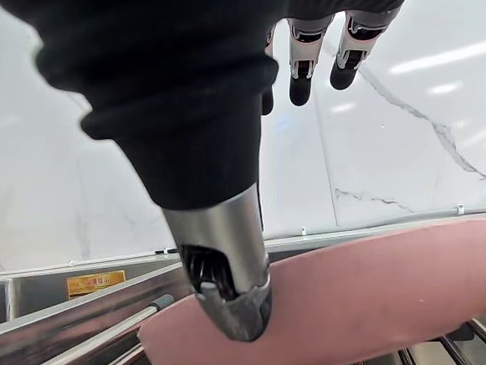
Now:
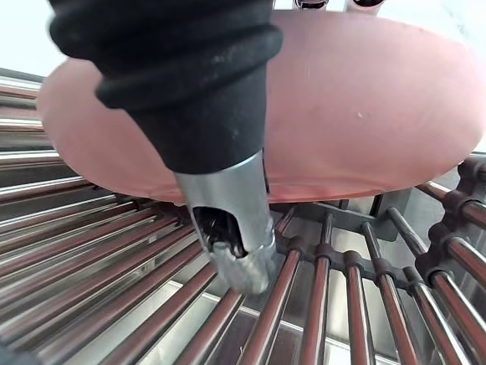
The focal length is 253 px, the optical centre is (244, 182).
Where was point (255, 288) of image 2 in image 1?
on the gripper
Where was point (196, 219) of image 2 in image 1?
on the gripper
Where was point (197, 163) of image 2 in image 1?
on the gripper
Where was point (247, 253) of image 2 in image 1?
on the gripper
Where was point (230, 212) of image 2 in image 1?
on the gripper
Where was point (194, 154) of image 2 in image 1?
on the gripper
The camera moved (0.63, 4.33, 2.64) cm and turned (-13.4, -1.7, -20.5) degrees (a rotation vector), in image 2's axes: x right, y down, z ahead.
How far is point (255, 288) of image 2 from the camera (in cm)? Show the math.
Same point in image 1: it moves with the camera, so can't triangulate
Depth: about 8.1 cm
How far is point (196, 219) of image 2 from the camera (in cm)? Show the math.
Same point in image 1: it moves with the camera, so can't triangulate
Depth: about 6.7 cm
